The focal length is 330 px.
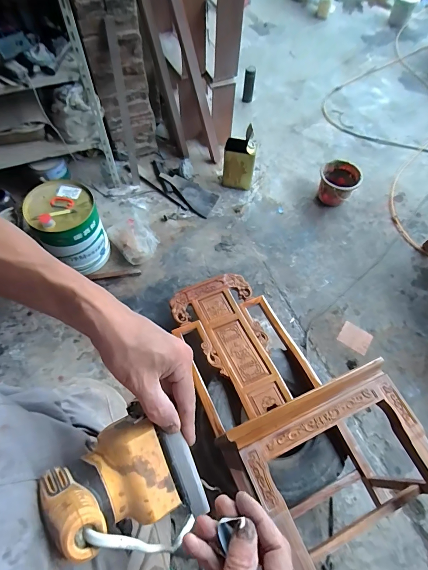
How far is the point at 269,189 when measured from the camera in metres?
1.785

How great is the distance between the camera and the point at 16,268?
0.955ft

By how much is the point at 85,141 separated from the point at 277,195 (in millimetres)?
998

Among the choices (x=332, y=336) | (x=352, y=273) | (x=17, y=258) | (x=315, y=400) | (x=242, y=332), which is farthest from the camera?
(x=352, y=273)

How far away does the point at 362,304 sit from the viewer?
150.3cm

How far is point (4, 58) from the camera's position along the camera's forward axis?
1.225m

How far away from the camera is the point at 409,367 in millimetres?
1366

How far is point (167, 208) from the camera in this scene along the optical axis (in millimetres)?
1713

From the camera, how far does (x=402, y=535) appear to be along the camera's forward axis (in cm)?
109.4

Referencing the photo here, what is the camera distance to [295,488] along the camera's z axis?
3.369 ft

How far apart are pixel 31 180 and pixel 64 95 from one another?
414 millimetres

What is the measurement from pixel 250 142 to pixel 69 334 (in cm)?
119.7

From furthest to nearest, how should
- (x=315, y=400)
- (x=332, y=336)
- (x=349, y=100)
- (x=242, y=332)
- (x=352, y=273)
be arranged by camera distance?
(x=349, y=100)
(x=352, y=273)
(x=332, y=336)
(x=242, y=332)
(x=315, y=400)

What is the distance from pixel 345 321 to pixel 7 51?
1.734 meters

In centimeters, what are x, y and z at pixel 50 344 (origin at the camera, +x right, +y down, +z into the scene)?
(-69.1, 24.9, 137.1)

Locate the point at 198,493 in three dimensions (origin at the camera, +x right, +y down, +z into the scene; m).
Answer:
(-0.015, 0.202, 0.314)

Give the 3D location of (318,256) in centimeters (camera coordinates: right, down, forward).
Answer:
(51.4, -14.1, 160.5)

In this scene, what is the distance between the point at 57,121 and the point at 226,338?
3.998 ft

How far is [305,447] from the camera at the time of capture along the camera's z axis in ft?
3.661

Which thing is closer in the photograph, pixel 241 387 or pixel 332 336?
pixel 241 387

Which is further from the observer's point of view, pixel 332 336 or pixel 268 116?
pixel 268 116

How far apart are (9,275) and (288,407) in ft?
2.187

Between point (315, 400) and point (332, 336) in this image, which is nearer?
point (315, 400)
